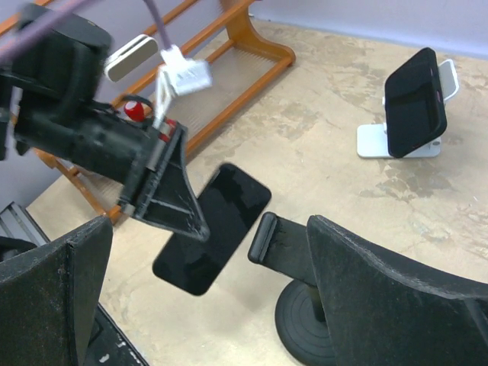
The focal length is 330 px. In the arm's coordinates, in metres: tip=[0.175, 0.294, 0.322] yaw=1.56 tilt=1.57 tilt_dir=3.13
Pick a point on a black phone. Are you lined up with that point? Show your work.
Black phone: pixel (191, 259)
Going straight down, the gripper lands at: (293, 361)
Gap right in the image ≈ -0.081 m
Gap up in the image ≈ 0.081 m
Image right, in the arm's axes = (cos(yaw), sin(yaw)) = (cos(1.56), sin(1.56)) = (0.011, 1.000)
Image up, in the arm's axes = (-sin(yaw), cos(yaw)) = (-1.000, 0.011)
Move = gap right × image right + gap up × image up = -0.081 × (0.011, 1.000) + 0.081 × (-1.000, 0.011) = (-0.082, -0.080) m
Goal = tip + move = (0.175, 0.294) + (-0.082, -0.080) = (0.093, 0.214) m
Length of the move = √((-0.082)² + (-0.080)²) = 0.115 m
Lined up (within 0.02 m)? 0.115 ≥ 0.02, so no
